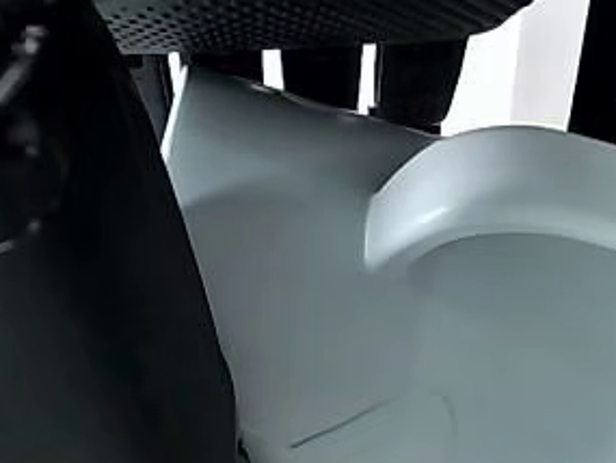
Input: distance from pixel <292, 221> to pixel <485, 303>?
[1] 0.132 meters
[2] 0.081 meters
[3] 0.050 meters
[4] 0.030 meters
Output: [4] 0.030 meters
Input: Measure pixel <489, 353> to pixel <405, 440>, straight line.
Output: 0.019 meters
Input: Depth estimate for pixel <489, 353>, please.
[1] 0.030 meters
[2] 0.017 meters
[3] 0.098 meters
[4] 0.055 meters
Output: [3] 0.098 meters
